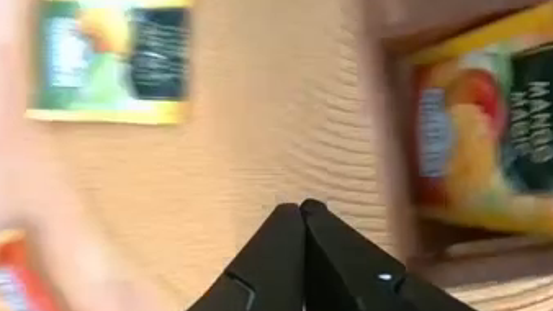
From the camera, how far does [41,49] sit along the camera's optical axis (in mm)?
257

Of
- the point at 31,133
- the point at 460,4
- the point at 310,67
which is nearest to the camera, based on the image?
the point at 460,4

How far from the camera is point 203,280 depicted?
240 millimetres

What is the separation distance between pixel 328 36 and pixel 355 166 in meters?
0.06

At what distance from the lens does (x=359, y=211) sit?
0.23 m

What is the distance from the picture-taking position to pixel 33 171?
26.2 cm

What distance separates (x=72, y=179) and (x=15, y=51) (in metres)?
0.07

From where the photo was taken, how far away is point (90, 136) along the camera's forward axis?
25.5cm

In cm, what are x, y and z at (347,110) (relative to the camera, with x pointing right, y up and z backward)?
(3.0, 1.9, -22.8)

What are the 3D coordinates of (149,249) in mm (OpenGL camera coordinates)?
(-59, -43, -246)

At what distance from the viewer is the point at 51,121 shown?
0.26 metres

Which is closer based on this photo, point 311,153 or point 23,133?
point 311,153

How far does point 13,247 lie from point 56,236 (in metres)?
0.02

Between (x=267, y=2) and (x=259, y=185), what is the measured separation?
0.08m

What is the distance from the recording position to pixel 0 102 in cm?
26.7

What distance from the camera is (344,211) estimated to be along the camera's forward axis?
0.23 meters

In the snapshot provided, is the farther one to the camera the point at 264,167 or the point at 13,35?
the point at 13,35

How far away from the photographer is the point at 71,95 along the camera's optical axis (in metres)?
0.25

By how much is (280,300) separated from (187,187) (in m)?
0.18

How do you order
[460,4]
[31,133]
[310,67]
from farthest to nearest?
1. [31,133]
2. [310,67]
3. [460,4]

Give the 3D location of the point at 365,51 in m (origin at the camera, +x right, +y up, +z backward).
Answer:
(0.037, 0.044, -0.224)

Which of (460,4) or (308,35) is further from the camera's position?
(308,35)

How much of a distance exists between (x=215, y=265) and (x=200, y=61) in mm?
93
